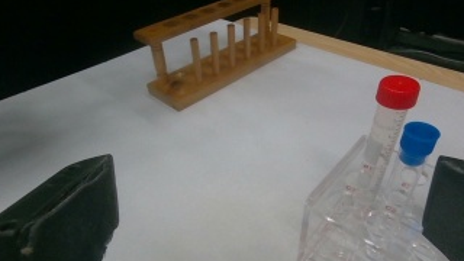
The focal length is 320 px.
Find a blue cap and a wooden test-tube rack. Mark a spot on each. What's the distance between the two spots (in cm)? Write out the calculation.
Blue cap: at (419, 135), depth ≈ 15.4 cm
Wooden test-tube rack: at (180, 87), depth ≈ 40.5 cm
Offset across the image ≈ 17.8 cm
Depth offset = 40.5 − 15.4 = 25.1 cm
Total distance = √(offset across the image² + depth offset²) = √(17.8² + 25.1²) = 30.8 cm
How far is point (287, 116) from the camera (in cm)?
37.1
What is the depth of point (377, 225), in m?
0.172
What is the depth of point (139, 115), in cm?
38.9
